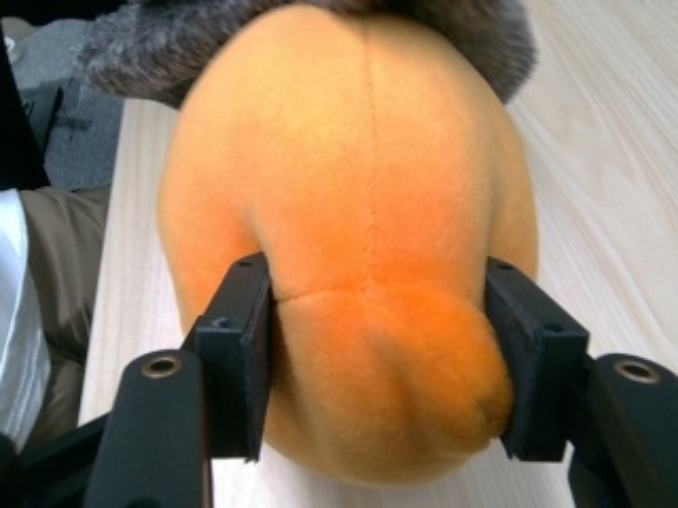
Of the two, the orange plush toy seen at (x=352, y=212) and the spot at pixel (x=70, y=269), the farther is the spot at pixel (x=70, y=269).
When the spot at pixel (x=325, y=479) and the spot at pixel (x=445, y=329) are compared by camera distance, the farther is the spot at pixel (x=325, y=479).
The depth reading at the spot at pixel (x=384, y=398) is 8.0 centimetres.
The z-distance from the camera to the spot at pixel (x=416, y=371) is 7.9 centimetres.
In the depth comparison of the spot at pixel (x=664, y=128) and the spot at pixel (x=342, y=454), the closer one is the spot at pixel (x=342, y=454).
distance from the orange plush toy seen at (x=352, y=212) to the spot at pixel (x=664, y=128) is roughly 24.8 centimetres
